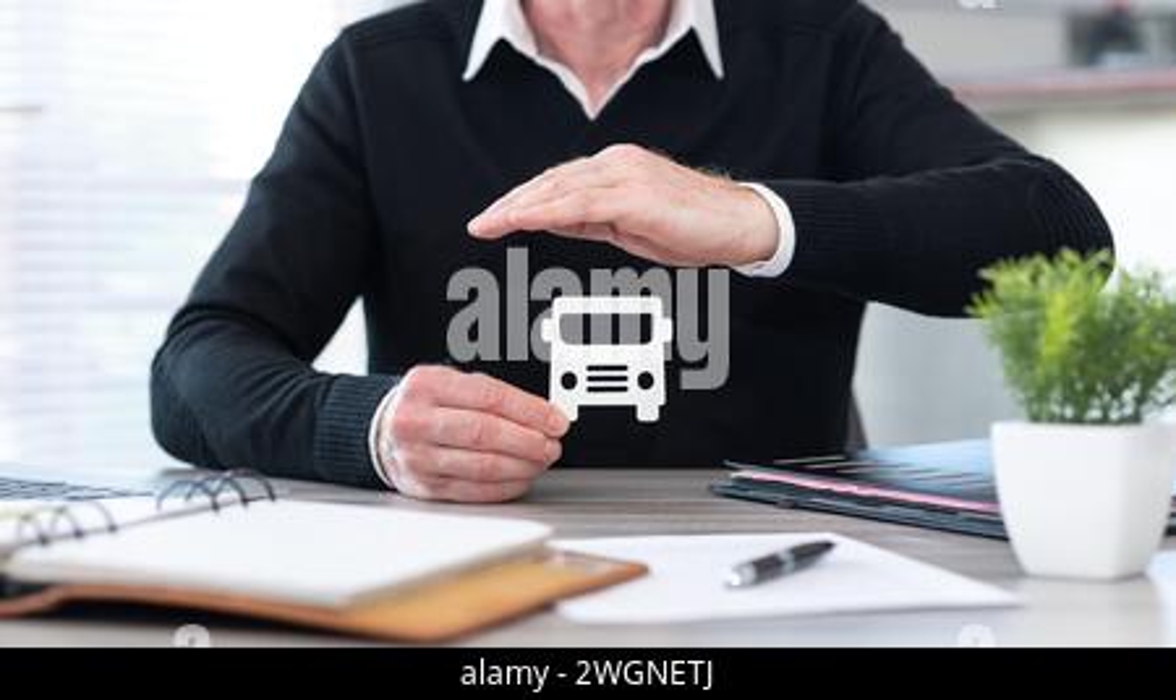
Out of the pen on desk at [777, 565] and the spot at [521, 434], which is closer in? pen on desk at [777, 565]
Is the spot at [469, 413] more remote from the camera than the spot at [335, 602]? yes
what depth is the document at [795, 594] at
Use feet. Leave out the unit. 4.8
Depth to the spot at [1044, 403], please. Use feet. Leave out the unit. 4.9
